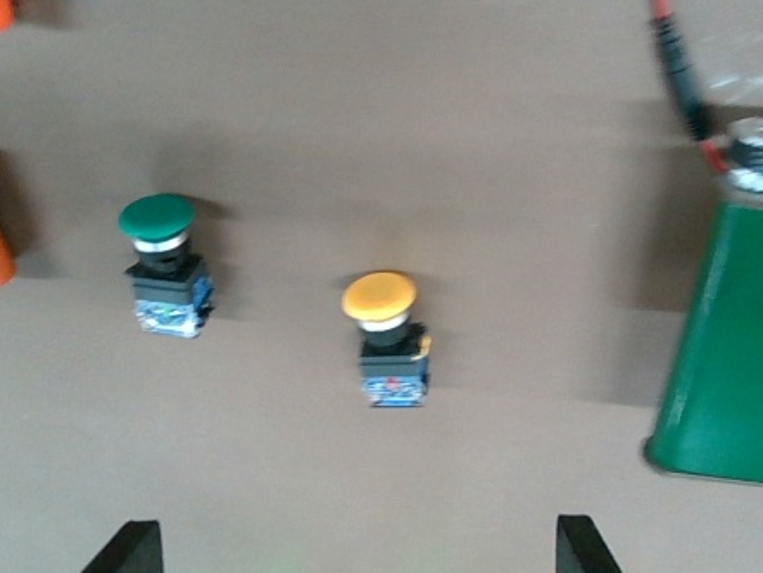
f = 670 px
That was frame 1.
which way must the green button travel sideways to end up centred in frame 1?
right
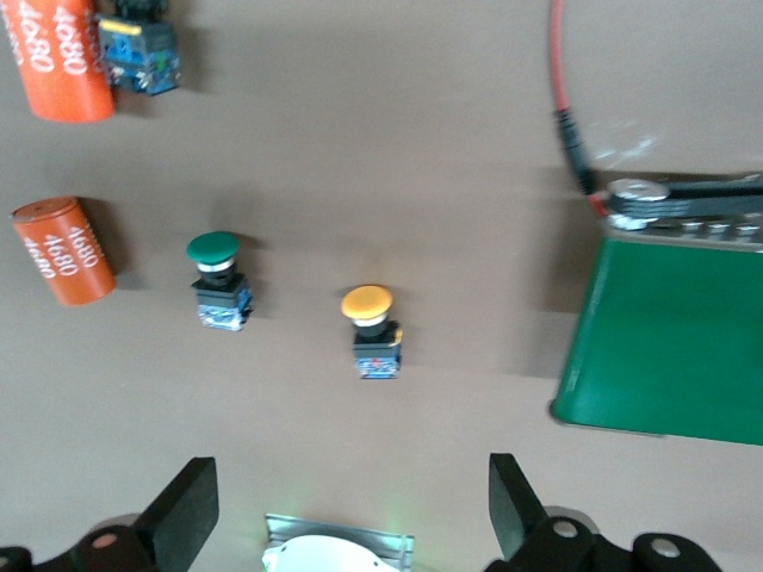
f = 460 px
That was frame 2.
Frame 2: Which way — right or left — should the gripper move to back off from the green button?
right
